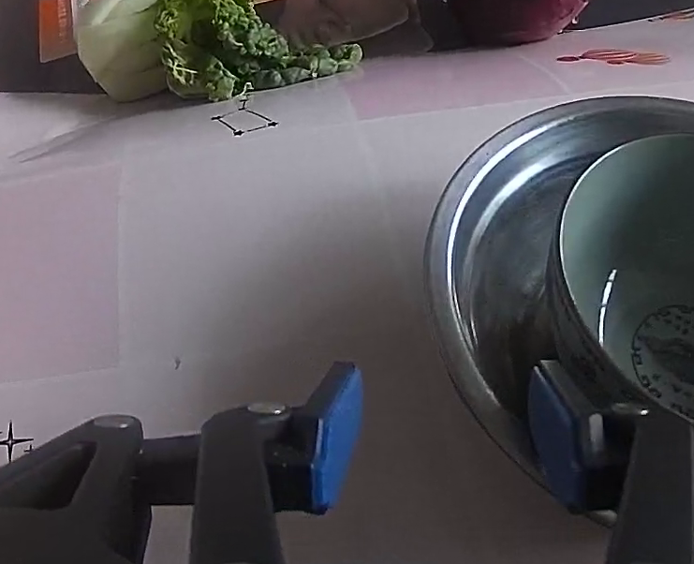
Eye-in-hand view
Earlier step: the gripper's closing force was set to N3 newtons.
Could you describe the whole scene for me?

A gripper with two blue-tipped fingers reaches over a table covered in a pale pink and white patterned cloth. On the right, a pale green bowl sits inside a wider shiny metal dish. Along the top edge there is a leafy green vegetable with a pale stalk and a round purple-red item.

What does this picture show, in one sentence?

It shows a gripper above a tabletop with a bowl resting in a metal dish and some vegetables near the back.

Depth estimate for the green cabbage at (177, 25), please. Give it in millimeters. No need to be exact. Answer in JSON.

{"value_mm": 345}

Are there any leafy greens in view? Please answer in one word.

Yes

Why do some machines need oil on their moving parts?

Oil reduces friction between moving parts, so they run smoothly and wear out more slowly.

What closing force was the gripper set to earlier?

The closing force was set to N3 newtons.

Distance from camera: which is greater, the wider steel bowl at (486, 222) or the surface at (273, 251)? Answer in JSON.

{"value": "surface at (273, 251)"}

